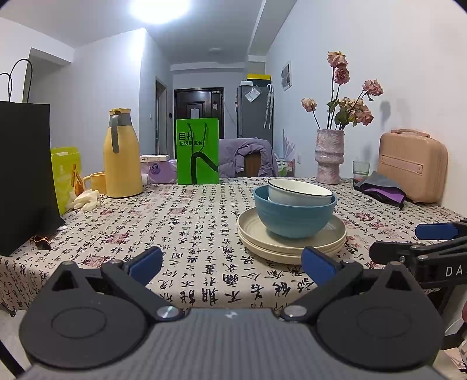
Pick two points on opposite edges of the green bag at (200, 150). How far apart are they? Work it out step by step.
Physical size ≈ 17.6 cm
Edge pixels: (176, 151), (218, 150)
Apparent size = √((218 - 176)² + (151 - 150)²) = 42 px
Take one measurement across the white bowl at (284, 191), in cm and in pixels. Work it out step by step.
Physical size ≈ 10.5 cm
Edge pixels: (268, 189), (331, 198)
Apparent size = √((331 - 268)² + (198 - 189)²) = 64 px
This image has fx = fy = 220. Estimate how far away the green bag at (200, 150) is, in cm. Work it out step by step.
Distance from the camera = focal length × physical size / apparent size = 220 × 17.6 / 42 = 92.2 cm
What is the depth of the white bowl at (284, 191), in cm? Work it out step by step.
Distance from the camera = focal length × physical size / apparent size = 220 × 10.5 / 64 = 36.1 cm
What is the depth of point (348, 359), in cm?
3.6
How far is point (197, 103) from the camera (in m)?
4.909
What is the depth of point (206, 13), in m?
2.275
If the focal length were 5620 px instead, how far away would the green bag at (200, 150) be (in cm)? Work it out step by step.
Distance from the camera = focal length × physical size / apparent size = 5620 × 17.6 / 42 = 2355.0 cm
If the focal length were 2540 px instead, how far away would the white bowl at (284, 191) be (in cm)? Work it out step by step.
Distance from the camera = focal length × physical size / apparent size = 2540 × 10.5 / 64 = 416.7 cm
